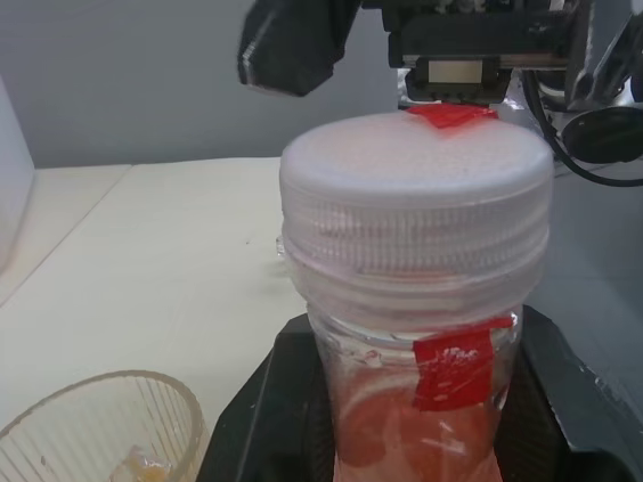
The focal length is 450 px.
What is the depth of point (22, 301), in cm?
36.2
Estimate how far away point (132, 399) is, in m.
0.171
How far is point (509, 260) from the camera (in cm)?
5.6
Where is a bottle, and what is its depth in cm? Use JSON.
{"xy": [406, 338], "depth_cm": 5.8}
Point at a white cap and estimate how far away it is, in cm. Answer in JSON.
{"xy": [441, 222], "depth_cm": 5.2}
